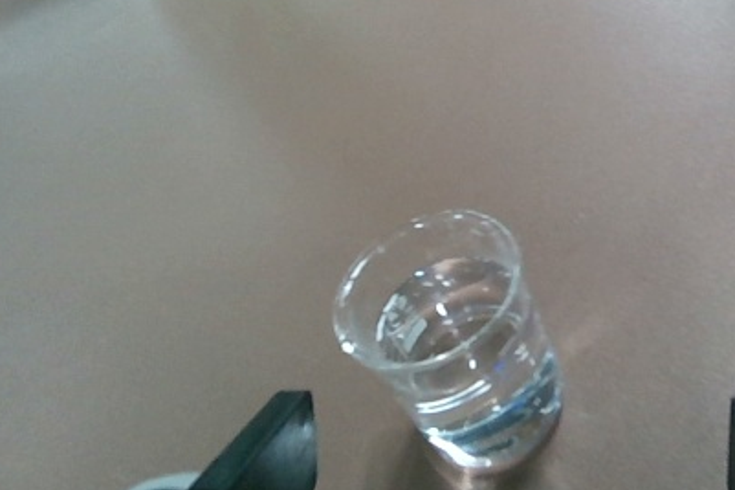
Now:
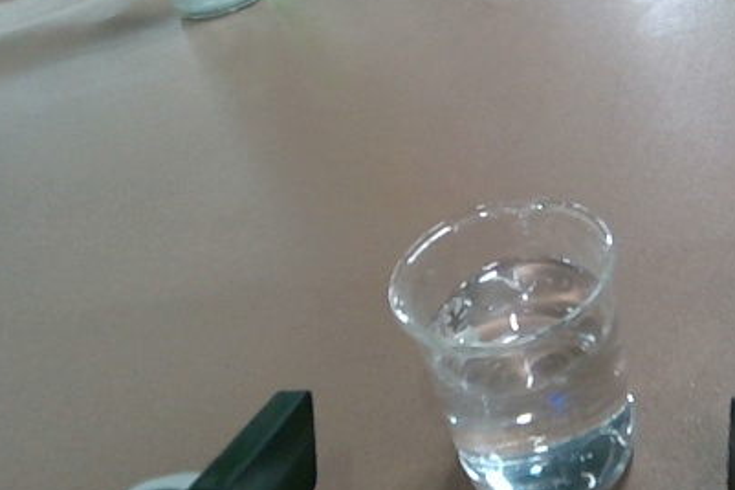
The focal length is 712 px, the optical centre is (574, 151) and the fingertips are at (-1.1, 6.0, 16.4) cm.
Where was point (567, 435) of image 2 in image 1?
[500, 407]
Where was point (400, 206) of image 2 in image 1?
[365, 172]
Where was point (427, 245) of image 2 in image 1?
[361, 269]
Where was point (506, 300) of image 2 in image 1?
[438, 293]
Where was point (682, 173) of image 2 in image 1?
[630, 127]
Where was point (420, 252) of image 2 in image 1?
[356, 277]
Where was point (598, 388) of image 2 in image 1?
[525, 365]
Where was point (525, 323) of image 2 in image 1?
[456, 309]
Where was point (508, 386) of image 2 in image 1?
[445, 379]
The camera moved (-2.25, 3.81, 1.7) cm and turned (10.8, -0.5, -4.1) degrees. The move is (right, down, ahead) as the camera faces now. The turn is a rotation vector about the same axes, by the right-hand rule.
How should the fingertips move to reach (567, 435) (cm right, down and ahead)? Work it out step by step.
Match in image 1: (500, 407)
Lens distortion: small
With the camera's turn undone = (500, 407) rotated by (-10.8, 0.5, 4.1) degrees = (475, 565)
Disparity in y = 565 − 435 = 130 px
Pixels from centre = 565 − 151 = 414 px
Depth = (focal length × move down − pixels from centre × move ahead) / disparity = (712 × 3.81 − 414 × 1.7) / 130 = (2712.72 − 703.8) / 130 = 2008.92 / 130 = 15.5 cm
Right of the camera = (x − centre x) × depth / focal length = (567 − 574) × 15.5 / 712 = -0.2 cm
Down from the camera = (y − centre y) × depth / focal length = (435 − 151) × 15.5 / 712 = 6.2 cm
From the fingertips = (right, down, depth) − fingertips = (-0.2, 6.2, 15.5) − (-1.1, 6.0, 16.4) = (0.9, 0.2, -0.9) cm
Between the fingers? yes
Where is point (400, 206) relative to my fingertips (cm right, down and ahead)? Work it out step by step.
Match in image 1: (365, 172)
Lens distortion: small
With the camera's turn undone = (365, 172) rotated by (-10.8, 0.5, 4.1) degrees = (361, 293)
Disparity in y = 293 − 206 = 87 px
Pixels from centre = 293 − 151 = 142 px
Depth = (focal length × move down − pixels from centre × move ahead) / disparity = (712 × 3.81 − 142 × 1.7) / 87 = (2712.72 − 241.4) / 87 = 2471.32 / 87 = 28.4 cm
Right of the camera = (x − centre x) × depth / focal length = (400 − 574) × 28.4 / 712 = -6.9 cm
Down from the camera = (y − centre y) × depth / focal length = (206 − 151) × 28.4 / 712 = 2.2 cm
From the fingertips = (right, down, depth) − fingertips = (-6.9, 2.2, 28.4) − (-1.1, 6.0, 16.4) = (-5.8, -3.8, 12.0) cm
Between the fingers? no
